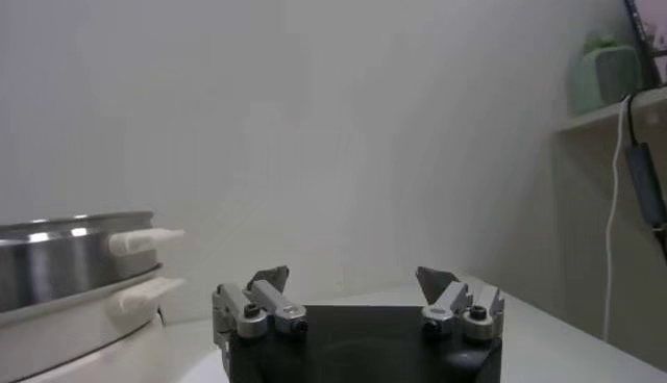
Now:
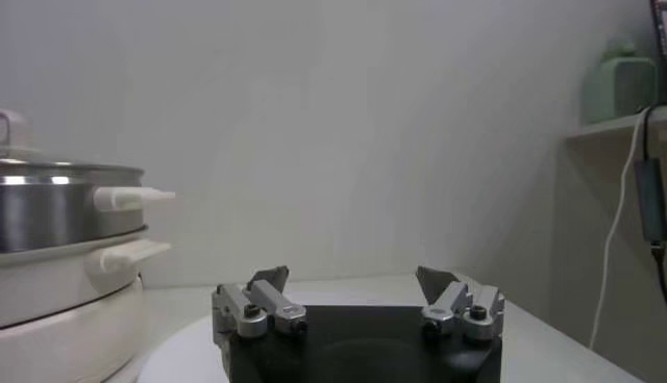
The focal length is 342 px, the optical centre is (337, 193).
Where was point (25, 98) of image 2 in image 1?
[39, 155]
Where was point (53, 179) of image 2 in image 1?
[73, 232]
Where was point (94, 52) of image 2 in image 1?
[98, 104]
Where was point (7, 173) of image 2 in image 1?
[32, 231]
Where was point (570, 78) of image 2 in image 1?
[554, 74]
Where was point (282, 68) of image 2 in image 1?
[275, 98]
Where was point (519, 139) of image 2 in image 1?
[511, 139]
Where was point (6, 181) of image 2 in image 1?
[31, 239]
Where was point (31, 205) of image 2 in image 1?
[54, 258]
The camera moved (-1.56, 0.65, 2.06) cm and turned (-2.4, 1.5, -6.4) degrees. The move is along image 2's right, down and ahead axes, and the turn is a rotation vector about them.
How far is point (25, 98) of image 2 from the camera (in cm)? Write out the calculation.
Match in image 1: (39, 155)
Lens distortion: small
Corrected for the turn = (39, 155) rotated by (2.4, -1.5, 6.4) degrees = (28, 105)
Disparity in y = 105 − 98 = 7 px, too small to triangulate
Estimated depth ≈ 65.3 cm
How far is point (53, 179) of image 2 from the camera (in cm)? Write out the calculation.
Match in image 1: (73, 232)
Lens distortion: small
Corrected for the turn = (73, 232) rotated by (2.4, -1.5, 6.4) degrees = (57, 188)
Disparity in y = 188 − 179 = 9 px, too small to triangulate
Estimated depth ≈ 29.2 cm
